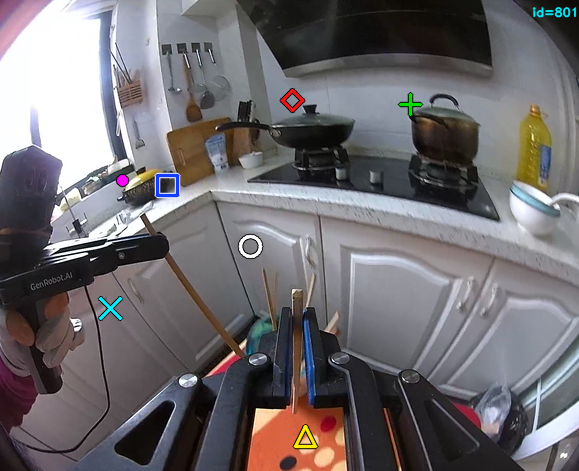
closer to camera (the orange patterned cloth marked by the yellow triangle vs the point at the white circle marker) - The orange patterned cloth marked by the yellow triangle.
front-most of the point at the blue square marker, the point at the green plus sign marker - The point at the green plus sign marker.
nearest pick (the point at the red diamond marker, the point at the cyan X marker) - The point at the cyan X marker.
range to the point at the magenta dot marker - 91.8 centimetres.
